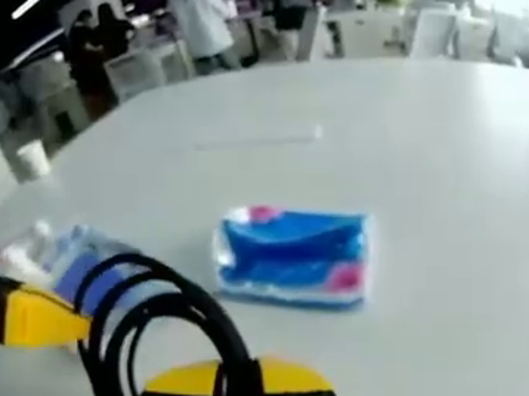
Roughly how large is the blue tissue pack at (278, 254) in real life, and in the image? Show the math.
True size ≈ 13.6 cm
Edges: (213, 249), (368, 263)
Apparent size = √((368 − 213)² + (263 − 249)²) = 156 px
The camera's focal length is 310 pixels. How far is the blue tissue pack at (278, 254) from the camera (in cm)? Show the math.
Depth = focal length × true size / apparent size = 310 × 13.6 / 156 = 27.0 cm
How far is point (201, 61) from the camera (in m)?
2.087
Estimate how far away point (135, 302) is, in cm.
27.7
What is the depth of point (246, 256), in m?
0.281
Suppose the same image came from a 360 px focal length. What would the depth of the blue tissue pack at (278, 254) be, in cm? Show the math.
Depth = focal length × true size / apparent size = 360 × 13.6 / 156 = 31.4 cm
